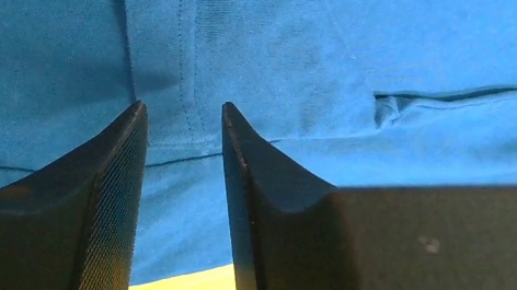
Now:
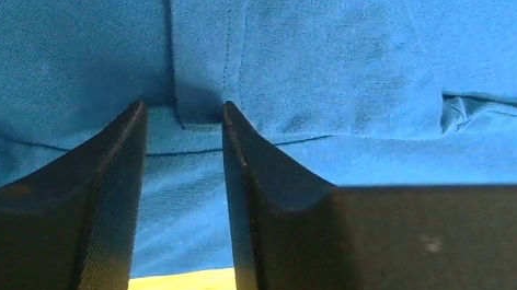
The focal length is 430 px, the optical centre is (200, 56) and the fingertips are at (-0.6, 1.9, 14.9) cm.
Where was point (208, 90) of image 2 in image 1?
[167, 107]
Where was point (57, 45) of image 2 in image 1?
[27, 75]
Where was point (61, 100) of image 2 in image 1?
[33, 125]
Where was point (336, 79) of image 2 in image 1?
[280, 88]
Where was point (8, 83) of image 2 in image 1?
out of view
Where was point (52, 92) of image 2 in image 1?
[24, 118]
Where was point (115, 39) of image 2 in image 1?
[80, 67]
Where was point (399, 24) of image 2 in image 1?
[328, 36]
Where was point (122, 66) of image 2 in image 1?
[87, 90]
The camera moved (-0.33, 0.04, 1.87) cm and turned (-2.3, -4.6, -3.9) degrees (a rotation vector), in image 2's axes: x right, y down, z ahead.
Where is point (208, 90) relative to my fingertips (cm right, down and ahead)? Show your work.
In image 1: (167, 107)
Lens distortion: small
Corrected for the turn = (167, 107) rotated by (2.3, 4.6, 3.9) degrees = (199, 88)
Shift in x = 199 - 208 = -9 px, too small to triangulate
Depth ≈ 14.9 cm
Right of the camera = (x - centre x) * depth / focal length = (208 - 200) * 14.9 / 430 = 0.3 cm
Down from the camera = (y - centre y) * depth / focal length = (90 - 56) * 14.9 / 430 = 1.2 cm
Offset = (right, down, depth) - fingertips = (0.3, 1.2, 14.9) - (-0.6, 1.9, 14.9) = (0.9, -0.7, 0.0) cm
Between the fingers? maybe
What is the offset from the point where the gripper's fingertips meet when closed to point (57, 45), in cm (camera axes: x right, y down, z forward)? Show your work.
In image 1: (27, 75)
Lens distortion: small
Corrected for the turn = (27, 75) rotated by (2.3, 4.6, 3.9) degrees = (66, 47)
Shift in x = 66 - 57 = 9 px, too small to triangulate
Depth ≈ 13.1 cm
Right of the camera = (x - centre x) * depth / focal length = (57 - 200) * 13.1 / 430 = -4.4 cm
Down from the camera = (y - centre y) * depth / focal length = (45 - 56) * 13.1 / 430 = -0.3 cm
Offset = (right, down, depth) - fingertips = (-4.4, -0.3, 13.1) - (-0.6, 1.9, 14.9) = (-3.8, -2.2, -1.8) cm
Between the fingers? no
